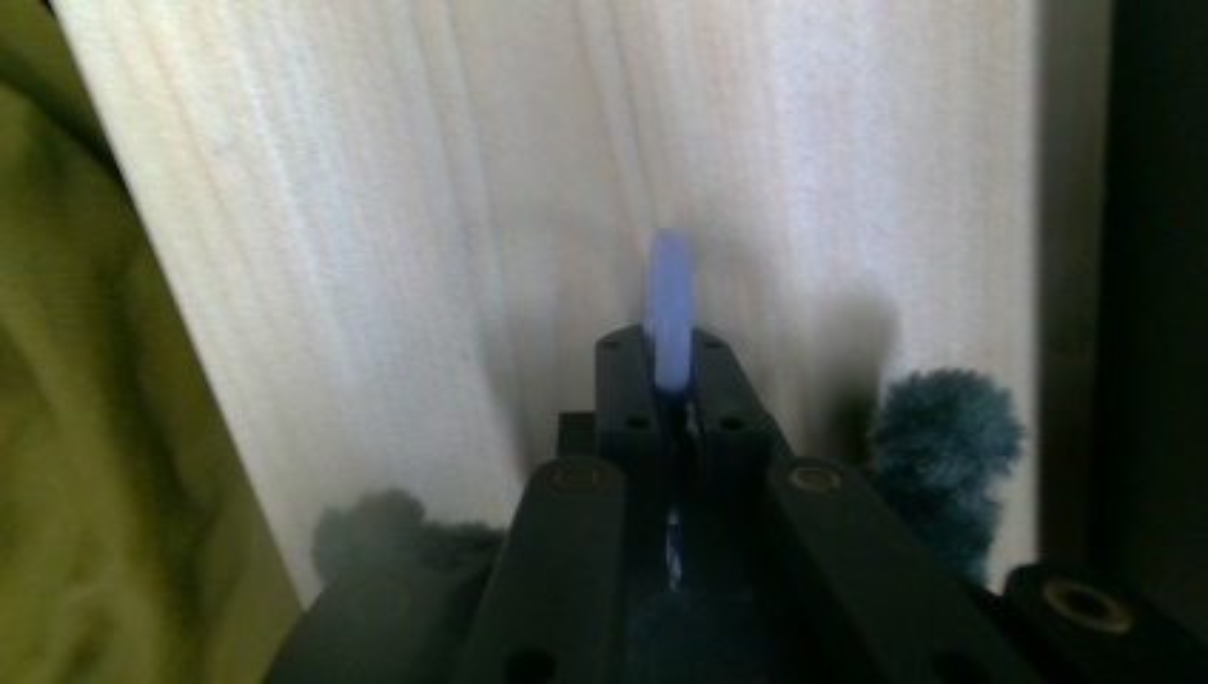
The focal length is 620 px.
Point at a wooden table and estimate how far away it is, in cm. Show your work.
Location: (428, 215)
Endpoints: (178, 297), (1041, 297)
Span in the image = 1041 - 178 = 863 px
Real span: about 15.0 cm
Distance = focal length * real span / span in the image = 620 * 15.0 / 863 = 10.8 cm
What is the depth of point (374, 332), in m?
0.113
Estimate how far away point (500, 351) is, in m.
0.111
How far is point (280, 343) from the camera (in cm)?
11.6
